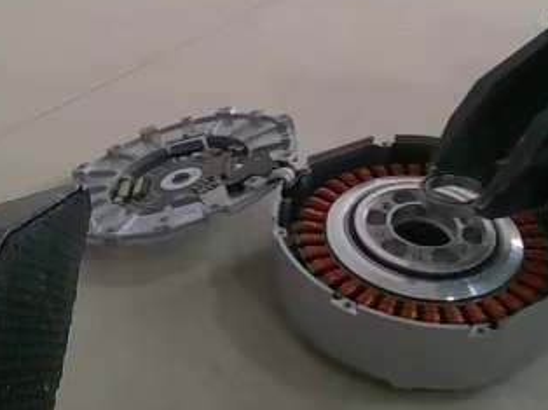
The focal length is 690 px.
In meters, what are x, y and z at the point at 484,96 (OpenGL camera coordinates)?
(0.063, 0.033, -0.204)

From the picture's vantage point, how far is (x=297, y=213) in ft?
0.693

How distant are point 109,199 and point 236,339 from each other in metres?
0.069

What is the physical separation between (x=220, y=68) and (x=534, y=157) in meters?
0.190

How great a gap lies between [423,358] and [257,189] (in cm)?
6.8

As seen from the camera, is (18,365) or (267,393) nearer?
(18,365)

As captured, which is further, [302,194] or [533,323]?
[302,194]

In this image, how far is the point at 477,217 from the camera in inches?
7.68

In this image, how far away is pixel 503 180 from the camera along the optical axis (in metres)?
0.180

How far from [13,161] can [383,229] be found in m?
0.151

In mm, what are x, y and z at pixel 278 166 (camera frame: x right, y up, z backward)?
(1, 12, -211)

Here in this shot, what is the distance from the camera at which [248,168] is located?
0.704ft

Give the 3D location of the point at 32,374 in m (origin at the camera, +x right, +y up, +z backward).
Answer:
(-0.028, -0.019, -0.080)

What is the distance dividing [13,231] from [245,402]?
111mm

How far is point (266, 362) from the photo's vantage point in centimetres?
18.5

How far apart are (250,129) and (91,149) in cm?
6.9

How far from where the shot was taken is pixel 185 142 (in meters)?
0.254

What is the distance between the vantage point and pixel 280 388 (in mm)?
179

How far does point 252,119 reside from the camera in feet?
0.820

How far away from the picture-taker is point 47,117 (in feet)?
0.956

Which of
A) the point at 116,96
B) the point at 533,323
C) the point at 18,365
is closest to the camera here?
the point at 18,365

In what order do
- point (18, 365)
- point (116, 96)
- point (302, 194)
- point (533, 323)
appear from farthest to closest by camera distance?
point (116, 96)
point (302, 194)
point (533, 323)
point (18, 365)
